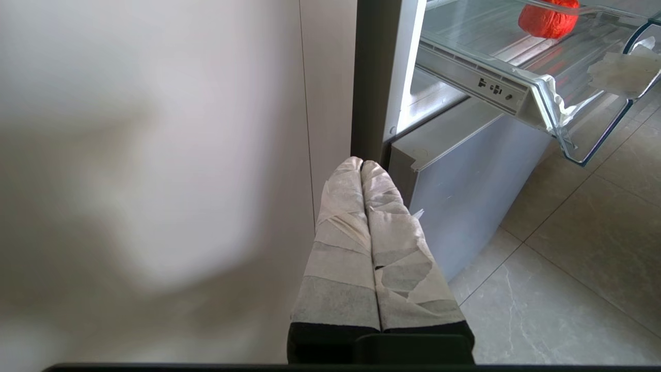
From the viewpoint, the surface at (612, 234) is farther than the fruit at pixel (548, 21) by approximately seventy-nine centimetres.
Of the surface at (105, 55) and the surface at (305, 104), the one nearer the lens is the surface at (105, 55).
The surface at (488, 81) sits thirty-nine centimetres from the camera.
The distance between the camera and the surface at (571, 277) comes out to one hundred nineteen centimetres.
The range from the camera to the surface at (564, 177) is one hundred forty-eight centimetres.
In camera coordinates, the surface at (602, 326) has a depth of one hundred nine centimetres.
